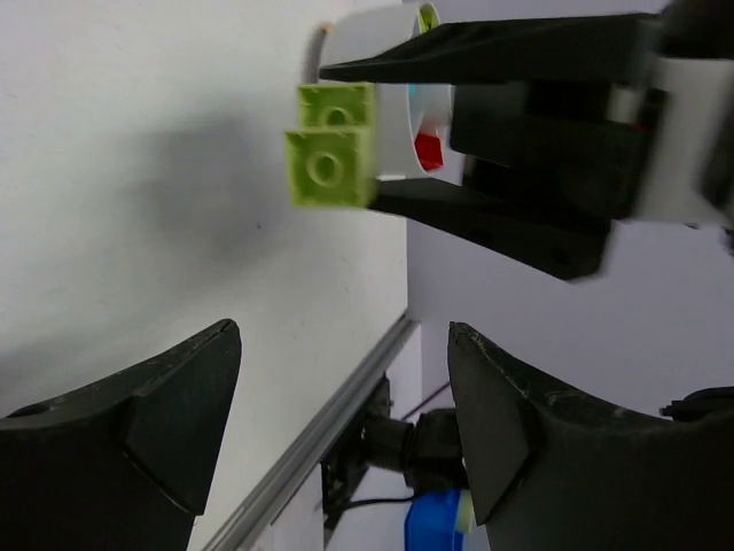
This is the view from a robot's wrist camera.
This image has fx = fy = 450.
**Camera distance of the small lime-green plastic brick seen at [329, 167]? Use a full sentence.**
Relative to the camera, the small lime-green plastic brick seen at [329, 167] sits at a depth of 18.9 cm.

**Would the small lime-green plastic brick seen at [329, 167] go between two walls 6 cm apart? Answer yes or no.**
yes

